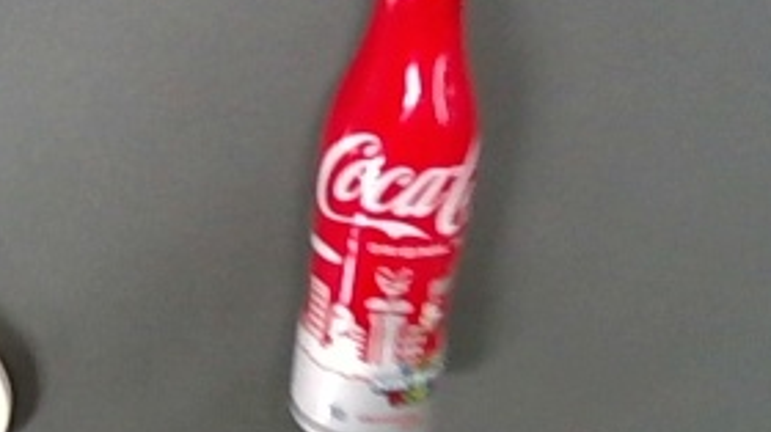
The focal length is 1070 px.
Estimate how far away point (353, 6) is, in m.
0.364
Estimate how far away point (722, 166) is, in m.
0.376
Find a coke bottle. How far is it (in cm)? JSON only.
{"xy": [395, 182], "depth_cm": 32.8}
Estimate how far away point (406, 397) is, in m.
0.358
